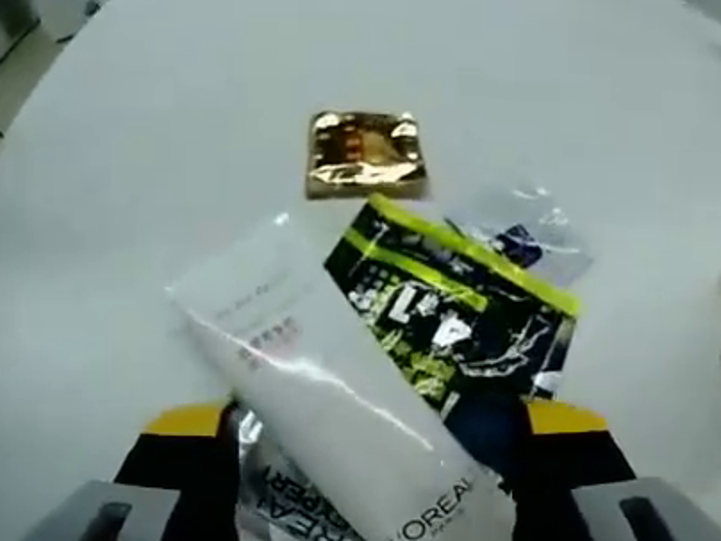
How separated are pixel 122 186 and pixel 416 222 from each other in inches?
6.72

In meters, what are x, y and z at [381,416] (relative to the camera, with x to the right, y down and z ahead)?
(0.007, 0.048, 0.118)

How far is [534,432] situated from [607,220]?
16.6cm

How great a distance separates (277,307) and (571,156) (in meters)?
0.205

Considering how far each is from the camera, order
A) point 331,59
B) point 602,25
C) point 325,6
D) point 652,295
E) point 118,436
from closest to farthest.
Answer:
point 118,436 → point 652,295 → point 331,59 → point 325,6 → point 602,25

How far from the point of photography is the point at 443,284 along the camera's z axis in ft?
0.540

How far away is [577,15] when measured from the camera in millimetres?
340

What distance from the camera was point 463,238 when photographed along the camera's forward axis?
0.177 m

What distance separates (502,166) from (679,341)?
0.493ft

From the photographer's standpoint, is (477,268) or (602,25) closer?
(477,268)

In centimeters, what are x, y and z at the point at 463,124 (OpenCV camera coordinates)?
(6.5, -9.1, 21.9)

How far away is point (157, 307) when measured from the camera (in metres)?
0.158

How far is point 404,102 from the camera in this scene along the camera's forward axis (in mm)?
225

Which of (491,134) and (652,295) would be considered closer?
(652,295)

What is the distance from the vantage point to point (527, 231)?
0.182m

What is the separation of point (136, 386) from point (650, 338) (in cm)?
25.4

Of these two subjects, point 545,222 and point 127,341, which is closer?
point 127,341

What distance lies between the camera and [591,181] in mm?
204

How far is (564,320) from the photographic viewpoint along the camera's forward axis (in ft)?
0.524

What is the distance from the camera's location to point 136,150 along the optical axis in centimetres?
20.1

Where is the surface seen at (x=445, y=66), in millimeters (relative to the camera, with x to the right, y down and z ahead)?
(63, -151, 248)

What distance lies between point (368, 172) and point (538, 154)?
0.360 feet

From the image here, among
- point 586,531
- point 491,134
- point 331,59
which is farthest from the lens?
point 331,59
